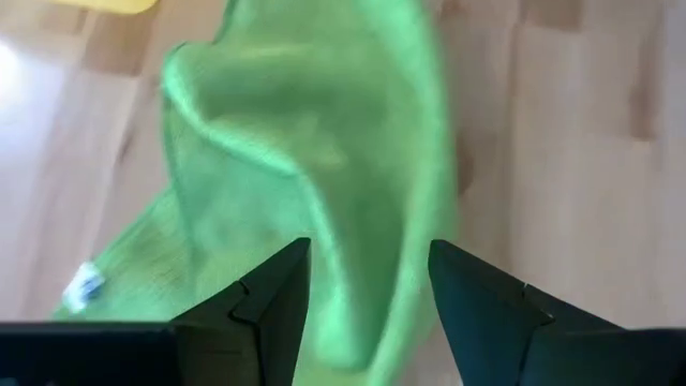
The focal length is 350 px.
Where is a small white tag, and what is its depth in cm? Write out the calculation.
Pixel: (83, 288)
Edge pixels: (68, 311), (97, 268)
Span in the image = √((97 − 68)² + (311 − 268)²) = 52 px
Real span ≈ 2.7 cm
Distance from the camera = focal length × real span / span in the image = 350 × 2.7 / 52 = 18.2 cm
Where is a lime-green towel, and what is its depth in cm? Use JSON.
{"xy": [311, 161], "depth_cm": 18.3}
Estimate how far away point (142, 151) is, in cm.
20.4
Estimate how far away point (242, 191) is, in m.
0.19
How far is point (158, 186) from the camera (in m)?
0.20
